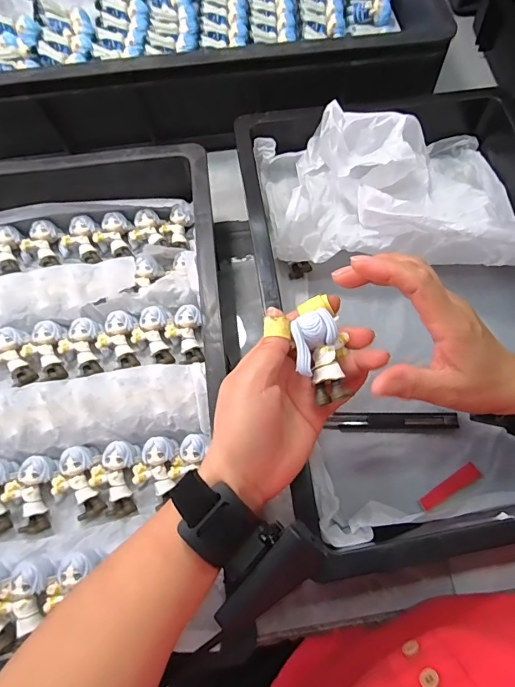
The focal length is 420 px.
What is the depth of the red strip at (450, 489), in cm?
38.5
